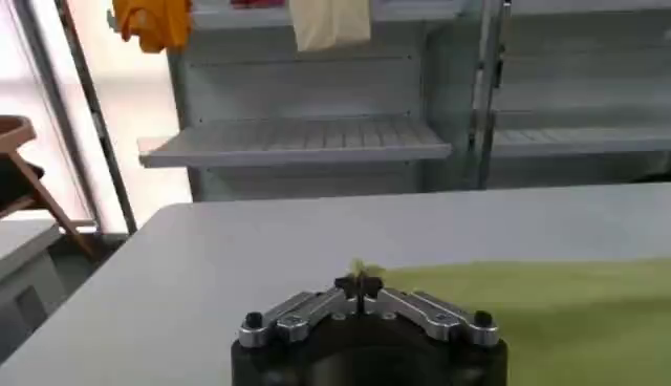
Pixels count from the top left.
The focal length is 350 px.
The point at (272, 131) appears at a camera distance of 1.174 m.
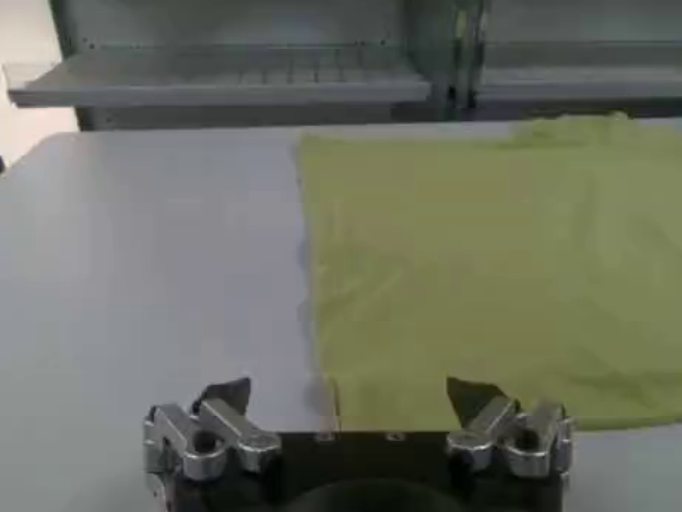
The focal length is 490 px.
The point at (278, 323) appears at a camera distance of 0.309 m.
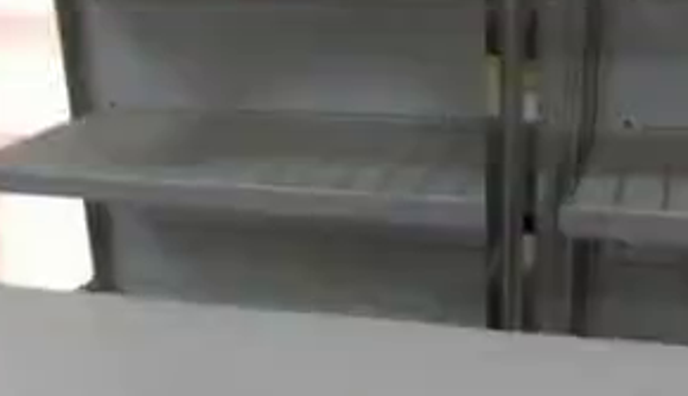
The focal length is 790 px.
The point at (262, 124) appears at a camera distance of 1.439 m.
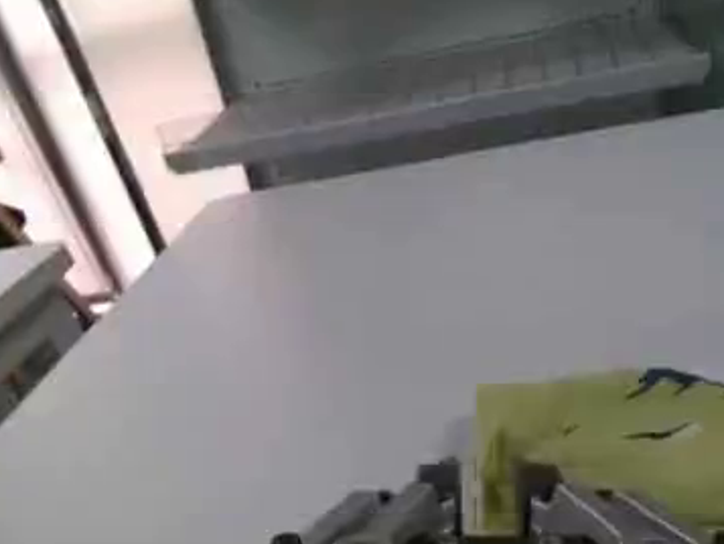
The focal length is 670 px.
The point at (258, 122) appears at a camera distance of 1.256 m.
